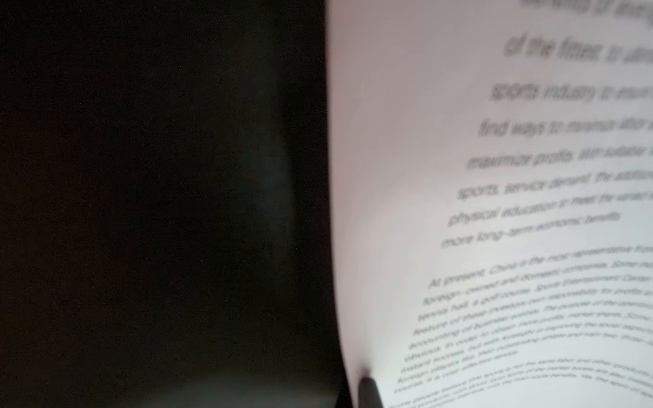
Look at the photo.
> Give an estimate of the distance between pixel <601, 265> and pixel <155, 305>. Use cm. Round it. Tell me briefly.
Pixel <155, 305> lies at a distance from pixel <601, 265> of about 11 cm.
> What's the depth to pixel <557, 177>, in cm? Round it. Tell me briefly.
Pixel <557, 177> sits 6 cm from the camera.
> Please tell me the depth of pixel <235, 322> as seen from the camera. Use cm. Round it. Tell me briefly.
From the lens, pixel <235, 322> is about 7 cm away.
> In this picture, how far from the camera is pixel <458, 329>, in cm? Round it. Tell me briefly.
The distance from the camera to pixel <458, 329> is 9 cm.
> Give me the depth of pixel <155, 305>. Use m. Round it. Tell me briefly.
Measured from the camera, pixel <155, 305> is 0.06 m away.
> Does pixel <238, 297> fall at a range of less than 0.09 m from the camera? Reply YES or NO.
YES
